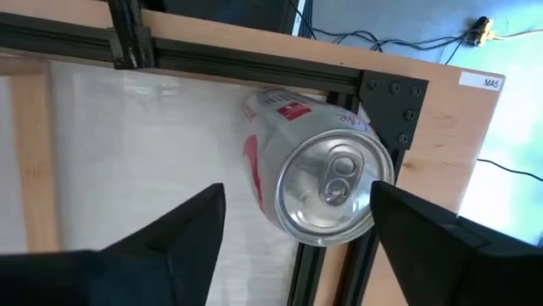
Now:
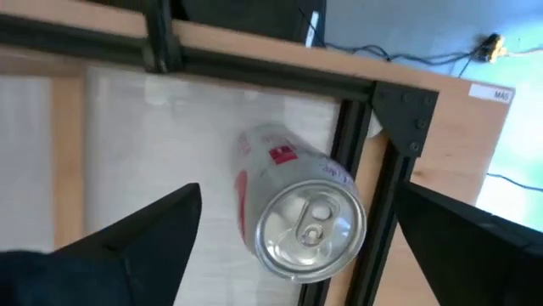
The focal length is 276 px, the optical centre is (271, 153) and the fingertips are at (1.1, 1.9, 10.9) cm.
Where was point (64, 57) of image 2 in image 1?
[20, 53]
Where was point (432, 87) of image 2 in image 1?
[421, 76]
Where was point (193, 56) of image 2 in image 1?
[167, 49]
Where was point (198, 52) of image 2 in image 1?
[173, 44]
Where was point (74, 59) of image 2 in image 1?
[31, 55]
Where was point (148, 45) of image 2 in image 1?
[116, 38]
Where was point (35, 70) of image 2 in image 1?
out of view
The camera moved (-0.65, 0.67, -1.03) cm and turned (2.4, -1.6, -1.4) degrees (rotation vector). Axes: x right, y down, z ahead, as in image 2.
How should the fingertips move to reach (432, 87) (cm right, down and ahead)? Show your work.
Match in image 1: (421, 76)
Lens distortion: small
Without the rotation = (421, 76) rotated by (-2.4, 1.6, 1.4) degrees = (431, 91)
Shift in y = 91 - 87 = 4 px, too small to triangulate
Depth by eye ~ 27.0 cm
Right of the camera ~ 15.9 cm
Down from the camera ~ -6.6 cm
From the fingertips = (right, down, depth) - fingertips = (15.9, -6.6, 27.0) - (1.1, 1.9, 10.9) = (14.8, -8.5, 16.1) cm
Would closing now pinch that exact spot? no
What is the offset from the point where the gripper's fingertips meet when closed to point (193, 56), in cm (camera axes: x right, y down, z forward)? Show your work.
Match in image 1: (167, 49)
Lens distortion: small
Without the rotation = (167, 49) rotated by (-2.4, 1.6, 1.4) degrees = (180, 61)
Shift in x = 180 - 193 = -13 px
Pixels from centre = 180 - 271 = -91 px
Depth = (focal length * move right - pixels from centre * move ahead) / shift = (276 * (-0.65) - (-91) * (-1.03)) / (-13) = (-179.4 - 93.73) / (-13) = -273.13 / (-13) = 21.0 cm
Right of the camera = (x - centre x) * depth / focal length = (193 - 271) * 21.0 / 276 = -5.9 cm
Down from the camera = (y - centre y) * depth / focal length = (56 - 153) * 21.0 / 276 = -7.4 cm
From the fingertips = (right, down, depth) - fingertips = (-5.9, -7.4, 21.0) - (1.1, 1.9, 10.9) = (-7.0, -9.3, 10.1) cm
Would closing now pinch that exact spot? no
